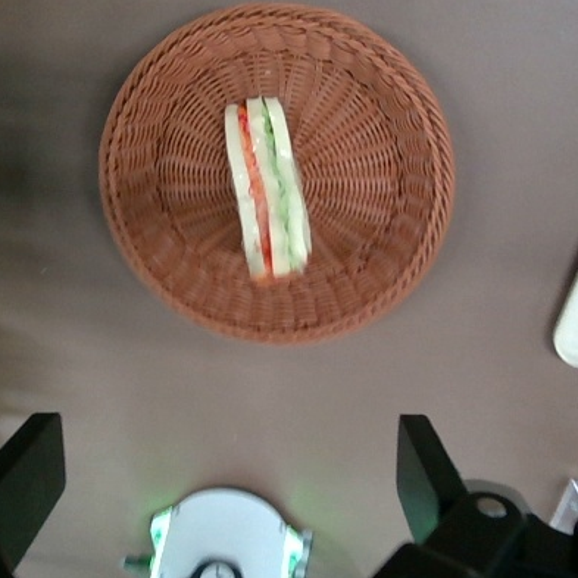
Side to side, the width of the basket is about 11.5 inches.
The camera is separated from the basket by 20.5 inches.
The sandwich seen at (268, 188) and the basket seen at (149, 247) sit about 5.7 inches from each other.
